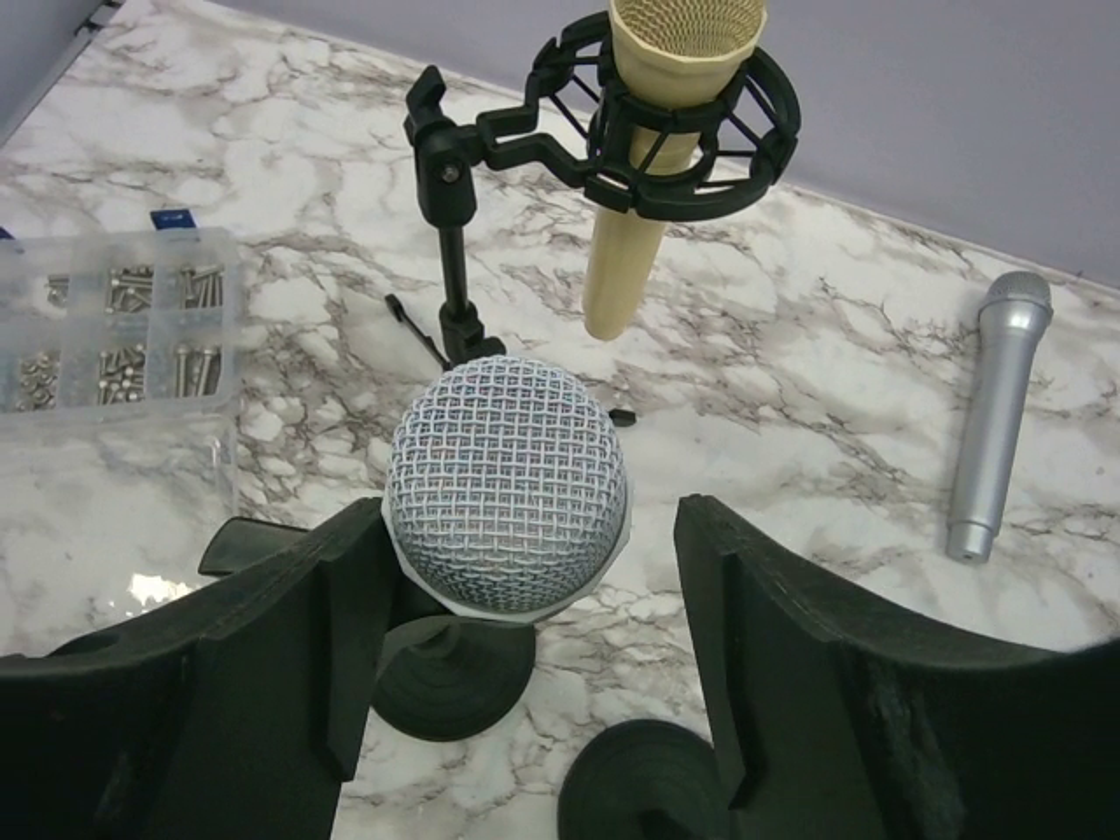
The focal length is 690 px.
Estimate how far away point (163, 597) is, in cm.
42.2
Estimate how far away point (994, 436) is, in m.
0.48
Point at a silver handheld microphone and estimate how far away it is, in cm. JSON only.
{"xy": [1017, 314], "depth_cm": 51.0}
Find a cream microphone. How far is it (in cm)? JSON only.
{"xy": [678, 48], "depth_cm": 20.7}
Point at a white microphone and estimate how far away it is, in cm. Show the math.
Pixel: (508, 494)
Endpoints: (489, 618), (531, 361)
Size in the image = sqrt((531 - 489)^2 + (618 - 361)^2) = 260 px
Physical size: about 4.8 cm
Depth = focal length * physical size / size in the image = 690 * 4.8 / 260 = 12.7 cm
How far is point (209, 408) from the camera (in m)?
0.43
